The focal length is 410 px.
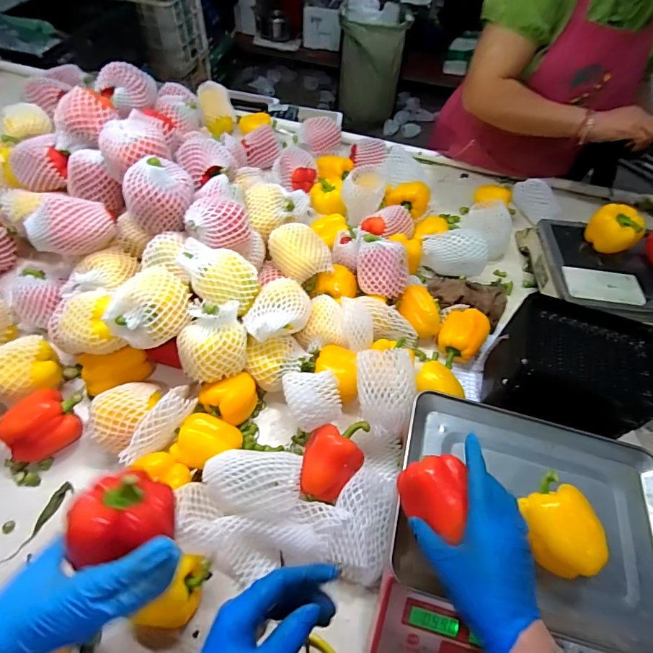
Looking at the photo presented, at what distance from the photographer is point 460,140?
104.5 cm

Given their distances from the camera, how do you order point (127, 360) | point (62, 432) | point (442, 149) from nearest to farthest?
point (62, 432)
point (127, 360)
point (442, 149)

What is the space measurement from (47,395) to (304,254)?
1.445 ft

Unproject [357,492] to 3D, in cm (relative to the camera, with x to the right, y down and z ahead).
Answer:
(4.0, 21.9, 53.6)

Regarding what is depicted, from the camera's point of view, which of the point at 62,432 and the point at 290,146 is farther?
the point at 290,146

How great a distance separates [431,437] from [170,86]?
960 mm

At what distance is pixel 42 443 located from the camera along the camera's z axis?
56.9 centimetres

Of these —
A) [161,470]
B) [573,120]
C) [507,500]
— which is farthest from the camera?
[573,120]

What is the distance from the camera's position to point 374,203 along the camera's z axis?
0.865 metres

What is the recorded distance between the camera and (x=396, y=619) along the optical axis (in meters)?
0.466

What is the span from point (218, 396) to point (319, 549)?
24.9 cm

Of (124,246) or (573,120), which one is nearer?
(124,246)

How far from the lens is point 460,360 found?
714 mm

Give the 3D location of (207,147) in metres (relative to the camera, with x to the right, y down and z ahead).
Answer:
(-0.219, -0.331, 0.752)

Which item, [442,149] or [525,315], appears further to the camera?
[442,149]

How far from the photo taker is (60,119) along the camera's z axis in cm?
69.6

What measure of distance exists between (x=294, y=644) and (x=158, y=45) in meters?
2.509

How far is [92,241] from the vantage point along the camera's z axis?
681 mm

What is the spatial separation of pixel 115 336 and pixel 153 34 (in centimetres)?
206.5

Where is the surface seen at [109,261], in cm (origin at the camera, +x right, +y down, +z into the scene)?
(-36.2, -10.9, 68.1)

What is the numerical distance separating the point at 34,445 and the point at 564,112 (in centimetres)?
110.0

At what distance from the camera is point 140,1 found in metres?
1.840

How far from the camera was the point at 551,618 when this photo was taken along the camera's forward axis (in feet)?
1.512
